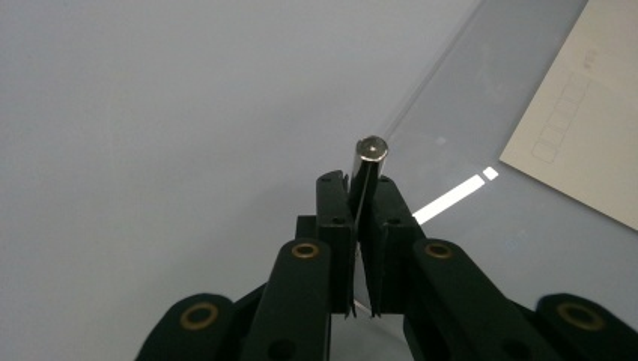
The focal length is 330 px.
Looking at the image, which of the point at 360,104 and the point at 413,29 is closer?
the point at 360,104

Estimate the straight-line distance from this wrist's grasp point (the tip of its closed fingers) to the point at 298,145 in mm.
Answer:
62

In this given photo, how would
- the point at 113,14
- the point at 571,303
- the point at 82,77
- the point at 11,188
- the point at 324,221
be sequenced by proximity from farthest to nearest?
the point at 113,14 > the point at 82,77 > the point at 11,188 > the point at 324,221 > the point at 571,303

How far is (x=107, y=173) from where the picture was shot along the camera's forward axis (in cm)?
15.9

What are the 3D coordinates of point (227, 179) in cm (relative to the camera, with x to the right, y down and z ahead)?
(-4.4, -0.1, 15.9)

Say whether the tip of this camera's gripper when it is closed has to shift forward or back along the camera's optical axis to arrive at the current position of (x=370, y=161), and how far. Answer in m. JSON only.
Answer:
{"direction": "back", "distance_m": 0.032}

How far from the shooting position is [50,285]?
0.453ft

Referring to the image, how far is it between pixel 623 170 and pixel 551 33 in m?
0.10

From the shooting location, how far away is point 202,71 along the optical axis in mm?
186

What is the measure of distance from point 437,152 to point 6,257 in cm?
20.6

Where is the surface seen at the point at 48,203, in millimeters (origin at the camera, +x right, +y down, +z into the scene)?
(-127, 11, 152)

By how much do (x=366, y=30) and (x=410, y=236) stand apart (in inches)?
6.39

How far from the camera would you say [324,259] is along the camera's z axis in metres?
0.07

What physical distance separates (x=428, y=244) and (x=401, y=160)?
0.325 ft

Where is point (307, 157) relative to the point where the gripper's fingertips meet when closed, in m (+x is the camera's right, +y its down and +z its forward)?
(-0.015, -0.019, 0.050)

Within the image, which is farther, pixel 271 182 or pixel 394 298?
pixel 271 182

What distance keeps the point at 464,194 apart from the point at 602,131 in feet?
0.29

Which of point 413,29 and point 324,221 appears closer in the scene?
point 324,221

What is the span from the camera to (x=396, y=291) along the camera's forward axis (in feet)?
0.26

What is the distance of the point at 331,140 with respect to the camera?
0.17 m

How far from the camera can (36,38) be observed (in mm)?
198

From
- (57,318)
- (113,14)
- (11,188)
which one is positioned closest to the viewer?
(57,318)

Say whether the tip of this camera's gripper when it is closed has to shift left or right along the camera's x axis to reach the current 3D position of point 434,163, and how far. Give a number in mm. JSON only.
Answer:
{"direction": "right", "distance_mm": 50}

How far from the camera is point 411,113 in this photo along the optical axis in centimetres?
18.0

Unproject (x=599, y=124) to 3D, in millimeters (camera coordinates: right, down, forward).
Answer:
(152, -31, 176)

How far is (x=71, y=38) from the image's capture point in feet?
0.65

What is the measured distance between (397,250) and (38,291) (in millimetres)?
152
